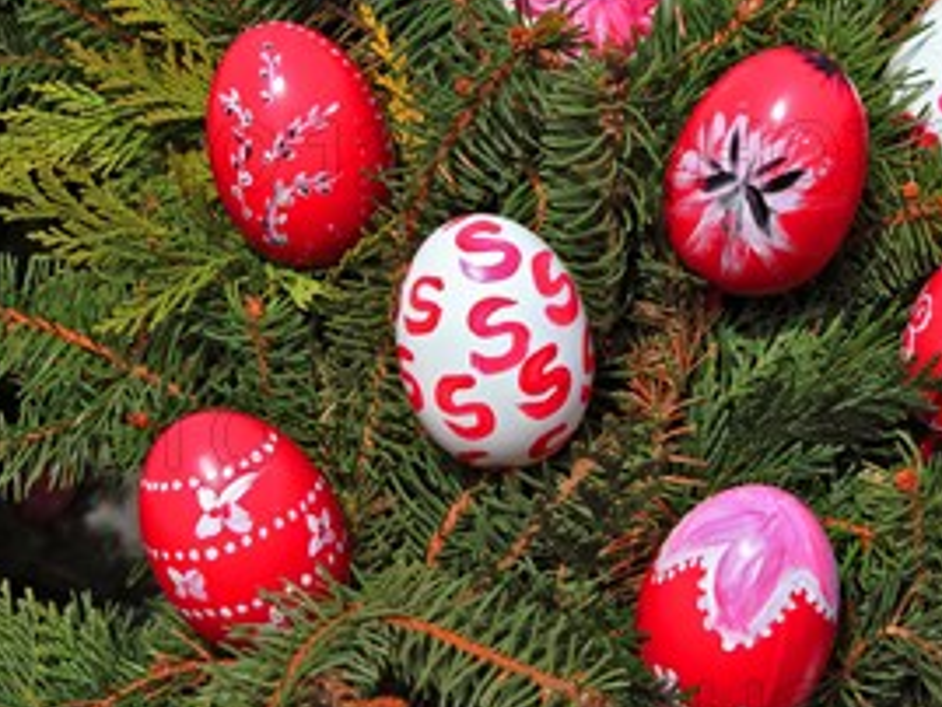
Prompt: What distance is the egg with floral pattern located at (x=768, y=173) from the camera at in cm? A rough figure will do.
Response: Roughly 64 cm

Prompt: How far is the egg with floral pattern located at (x=768, y=173) to the red egg with white dots located at (x=236, y=519) in cm? A rough figure will do.
Response: Roughly 14 cm

Prompt: What's the camera depth reading for the red egg with white dots located at (x=236, y=519) in cm? A rough figure will do.
Response: Roughly 64 cm

Prompt: At what distance from the camera does pixel (x=89, y=120) appear in cm? A rough figure will do.
Response: Roughly 72 cm

Prompt: the depth at pixel (x=754, y=470) in cm? A rough figure will do.
Response: Roughly 66 cm

Prompt: What's the distance to pixel (x=68, y=659) from the camera position in cm? A rough figure will do.
Response: Roughly 68 cm

Prompt: Camera distance of pixel (x=607, y=579) in cm? A rough figure will do.
Response: Roughly 65 cm

